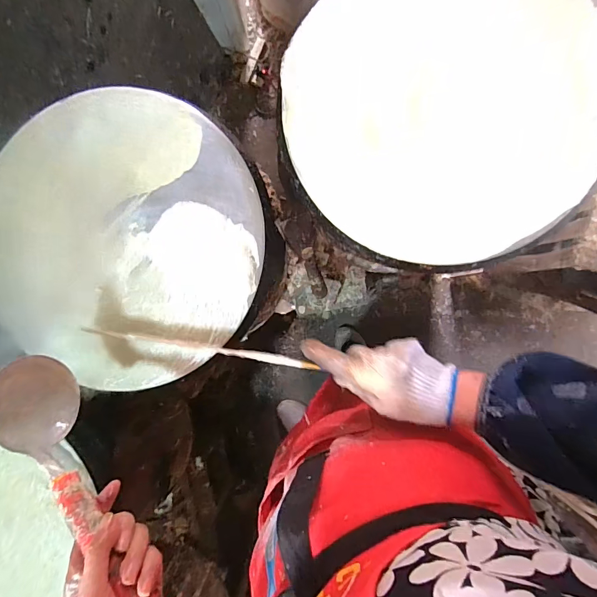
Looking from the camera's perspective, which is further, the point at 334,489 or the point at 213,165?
the point at 213,165

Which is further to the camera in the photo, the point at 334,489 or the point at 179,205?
the point at 179,205

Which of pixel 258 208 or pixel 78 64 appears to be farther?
pixel 78 64

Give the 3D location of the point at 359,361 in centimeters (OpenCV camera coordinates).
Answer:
(6.8, 7.0, 42.6)

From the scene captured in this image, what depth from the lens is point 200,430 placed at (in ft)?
4.323

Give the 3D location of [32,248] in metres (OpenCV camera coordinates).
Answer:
(-0.353, -0.066, 0.497)

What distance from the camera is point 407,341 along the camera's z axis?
449 millimetres

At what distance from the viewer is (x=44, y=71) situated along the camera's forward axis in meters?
0.754

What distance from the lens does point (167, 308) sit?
485 millimetres

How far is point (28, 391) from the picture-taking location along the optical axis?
0.388m

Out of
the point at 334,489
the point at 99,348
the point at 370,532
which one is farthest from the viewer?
the point at 99,348

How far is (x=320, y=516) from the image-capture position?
0.349m

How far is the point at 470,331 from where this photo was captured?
1.323 m

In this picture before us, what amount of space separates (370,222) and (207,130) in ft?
0.778

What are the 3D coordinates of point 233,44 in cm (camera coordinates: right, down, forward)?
(-21.6, -84.3, 125.0)

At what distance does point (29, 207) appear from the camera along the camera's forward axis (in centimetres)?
49.2

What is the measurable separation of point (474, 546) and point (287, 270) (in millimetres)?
674

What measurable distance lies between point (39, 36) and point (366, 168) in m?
0.722

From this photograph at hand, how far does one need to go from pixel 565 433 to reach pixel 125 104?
1.986ft

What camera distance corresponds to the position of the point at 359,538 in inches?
12.97

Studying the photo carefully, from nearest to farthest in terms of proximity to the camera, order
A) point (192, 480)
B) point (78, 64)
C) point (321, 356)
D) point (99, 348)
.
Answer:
point (321, 356)
point (99, 348)
point (78, 64)
point (192, 480)

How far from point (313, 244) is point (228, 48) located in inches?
34.91

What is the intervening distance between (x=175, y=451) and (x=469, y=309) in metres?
1.033
